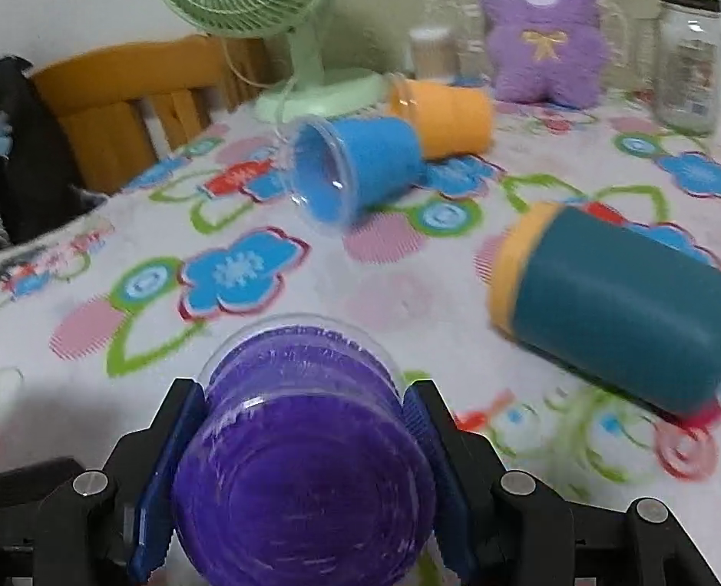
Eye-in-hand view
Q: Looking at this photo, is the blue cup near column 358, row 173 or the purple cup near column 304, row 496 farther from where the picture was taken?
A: the blue cup
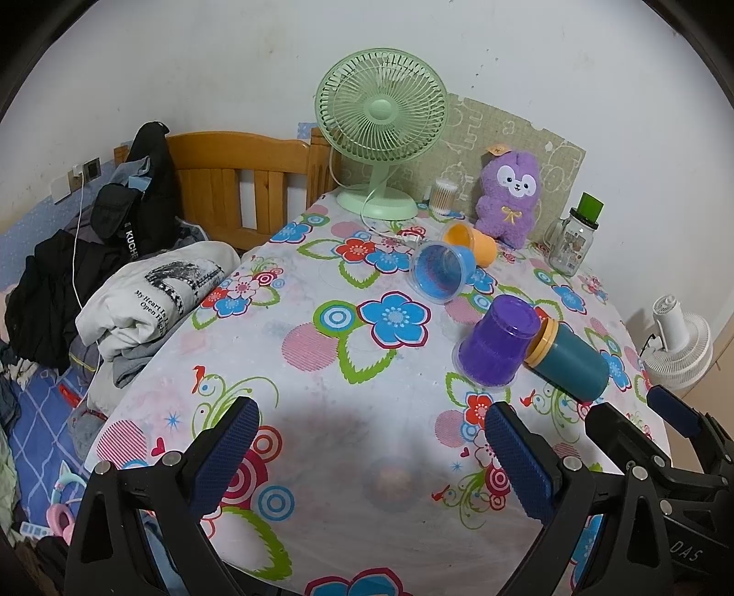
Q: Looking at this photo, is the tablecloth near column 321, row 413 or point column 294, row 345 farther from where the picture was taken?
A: point column 294, row 345
